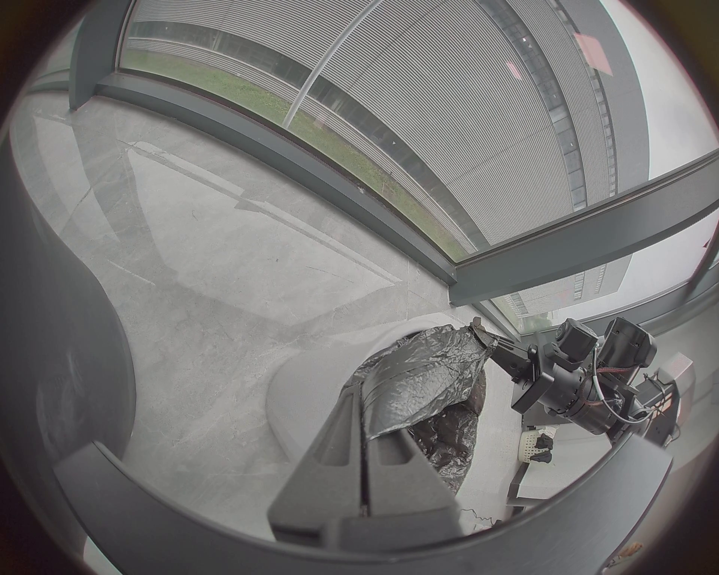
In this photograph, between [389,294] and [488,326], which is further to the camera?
[488,326]

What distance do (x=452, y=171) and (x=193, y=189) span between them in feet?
1.834

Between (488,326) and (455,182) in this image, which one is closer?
(455,182)

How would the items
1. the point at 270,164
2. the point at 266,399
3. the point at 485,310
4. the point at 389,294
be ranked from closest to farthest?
1. the point at 266,399
2. the point at 270,164
3. the point at 389,294
4. the point at 485,310

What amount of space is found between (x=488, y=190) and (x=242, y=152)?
0.607 m

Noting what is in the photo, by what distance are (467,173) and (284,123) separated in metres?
0.451

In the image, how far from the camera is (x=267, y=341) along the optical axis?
0.290 metres

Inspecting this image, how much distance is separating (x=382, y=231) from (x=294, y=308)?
1.017 feet

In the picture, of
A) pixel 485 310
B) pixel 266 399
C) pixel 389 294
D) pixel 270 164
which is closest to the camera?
pixel 266 399

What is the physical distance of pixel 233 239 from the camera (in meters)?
0.283

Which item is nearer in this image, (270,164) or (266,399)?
(266,399)

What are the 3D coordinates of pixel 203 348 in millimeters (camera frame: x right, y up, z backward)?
(-228, -87, -227)

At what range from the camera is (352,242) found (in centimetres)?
44.9

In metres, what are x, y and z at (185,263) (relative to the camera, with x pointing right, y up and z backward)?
(-0.264, 0.038, -0.230)

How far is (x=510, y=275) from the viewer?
0.524 metres

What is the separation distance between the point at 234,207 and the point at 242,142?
0.154 m

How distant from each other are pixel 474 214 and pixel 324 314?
0.517m

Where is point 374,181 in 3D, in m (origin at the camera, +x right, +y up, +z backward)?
(0.038, 0.279, -0.465)

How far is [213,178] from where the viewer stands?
27.0cm

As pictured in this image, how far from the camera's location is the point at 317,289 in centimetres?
36.6

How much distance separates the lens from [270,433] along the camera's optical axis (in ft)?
0.818

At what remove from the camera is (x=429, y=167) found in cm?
41.4

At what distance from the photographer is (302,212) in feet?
1.247
